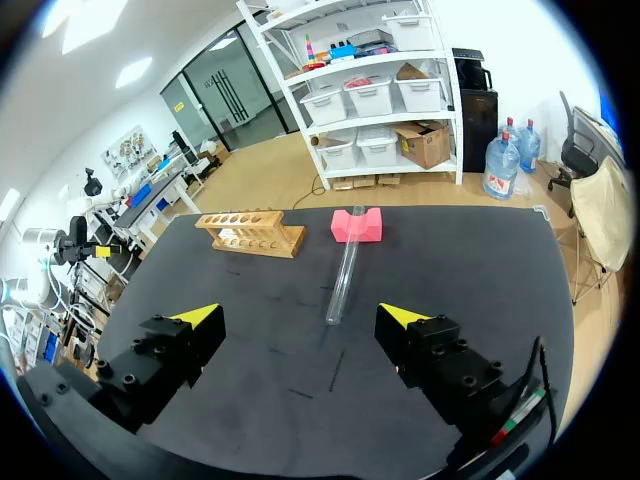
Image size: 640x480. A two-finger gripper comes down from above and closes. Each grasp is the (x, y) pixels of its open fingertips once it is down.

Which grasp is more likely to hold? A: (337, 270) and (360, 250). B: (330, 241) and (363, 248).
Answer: B

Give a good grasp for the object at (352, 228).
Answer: [[333, 240], [385, 238]]

